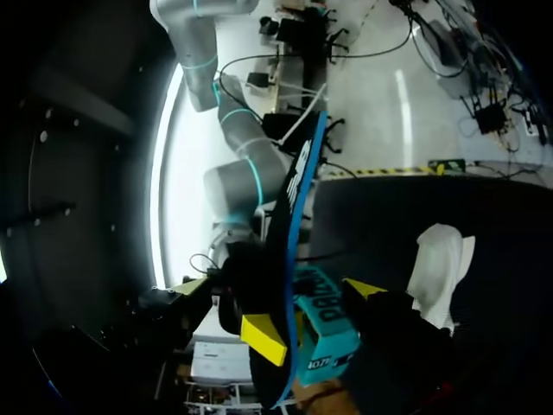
Checking: how far is the spot at pixel [174, 112] from my camera right now?
258 cm
Work out how far the spot at pixel [180, 246] is from the spot at pixel [134, 221].
98 cm
closer to camera: the spot at pixel [140, 277] or the spot at pixel [340, 186]?
The spot at pixel [340, 186]
Let me know the depth of the spot at pixel [134, 221].
234 cm
In this picture, how far from the camera is the spot at pixel [237, 360]?
230 cm
distance camera the spot at pixel [180, 246]
295 cm
Depth reading at the spot at pixel [422, 180]?
29 cm
In the actual world, the spot at pixel [340, 186] is how far from the spot at pixel [174, 112]?
335 cm
